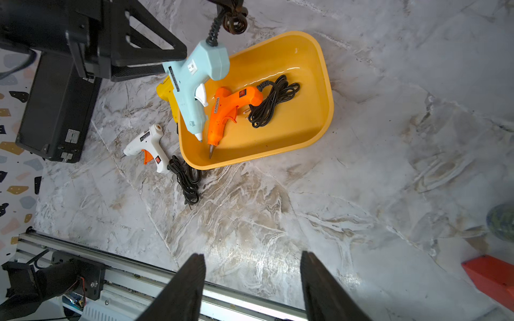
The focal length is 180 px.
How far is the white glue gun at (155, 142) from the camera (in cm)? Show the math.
True size ≈ 8.1 cm
Edge pixels: (144, 164), (162, 130)
Size in pixels = sqrt((162 - 144)^2 + (164 - 130)^2) = 38 px
Depth = focal length * true size / size in pixels = 180 * 8.1 / 38 = 38.4 cm
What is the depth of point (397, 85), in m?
0.262
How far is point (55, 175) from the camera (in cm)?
53.1
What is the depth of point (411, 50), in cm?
26.1
